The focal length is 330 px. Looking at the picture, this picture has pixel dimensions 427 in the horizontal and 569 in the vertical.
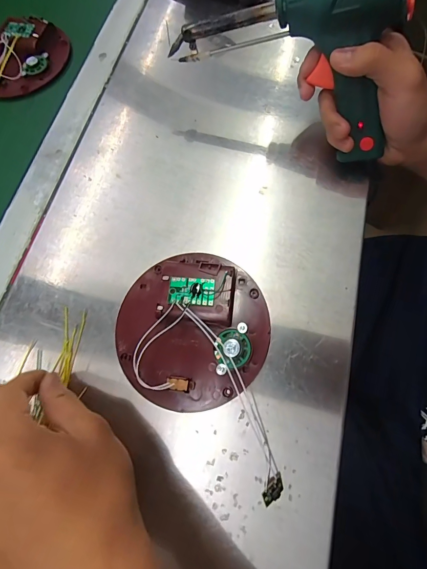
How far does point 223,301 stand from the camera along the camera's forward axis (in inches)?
10.09

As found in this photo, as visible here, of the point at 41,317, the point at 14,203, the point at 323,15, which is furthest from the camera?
the point at 14,203

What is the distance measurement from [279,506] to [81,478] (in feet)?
0.443

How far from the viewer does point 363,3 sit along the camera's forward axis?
0.203 metres

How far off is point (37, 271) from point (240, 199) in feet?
0.642

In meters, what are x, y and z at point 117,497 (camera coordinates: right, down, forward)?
(-0.049, 0.109, 0.190)

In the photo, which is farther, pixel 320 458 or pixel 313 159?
pixel 313 159

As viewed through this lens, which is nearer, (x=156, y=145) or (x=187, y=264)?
(x=187, y=264)

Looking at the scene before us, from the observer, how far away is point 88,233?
308 mm

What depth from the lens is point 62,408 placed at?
0.228 meters

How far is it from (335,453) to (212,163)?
0.264 m

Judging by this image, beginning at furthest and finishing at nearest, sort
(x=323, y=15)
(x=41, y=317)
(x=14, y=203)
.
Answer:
1. (x=14, y=203)
2. (x=41, y=317)
3. (x=323, y=15)

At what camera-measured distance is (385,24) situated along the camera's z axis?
219 millimetres

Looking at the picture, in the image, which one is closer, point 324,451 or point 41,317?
point 324,451

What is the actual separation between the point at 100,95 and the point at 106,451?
13.82 inches

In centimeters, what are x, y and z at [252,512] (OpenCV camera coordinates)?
(2.7, 15.2, 24.2)

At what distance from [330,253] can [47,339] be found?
0.249m

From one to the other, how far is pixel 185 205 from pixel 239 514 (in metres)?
0.241

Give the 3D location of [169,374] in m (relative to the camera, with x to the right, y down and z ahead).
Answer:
(-0.033, 0.066, 0.262)

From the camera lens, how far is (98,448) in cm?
20.7

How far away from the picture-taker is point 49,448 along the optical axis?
0.188 m

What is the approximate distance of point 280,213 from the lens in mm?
292

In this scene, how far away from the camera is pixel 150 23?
38.6cm
